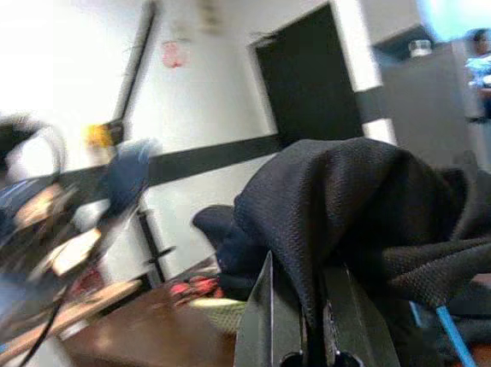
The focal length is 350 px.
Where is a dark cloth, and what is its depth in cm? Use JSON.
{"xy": [415, 230], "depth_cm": 9.9}
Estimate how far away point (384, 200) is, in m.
0.099
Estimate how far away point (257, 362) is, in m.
0.065
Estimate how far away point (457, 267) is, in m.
0.089
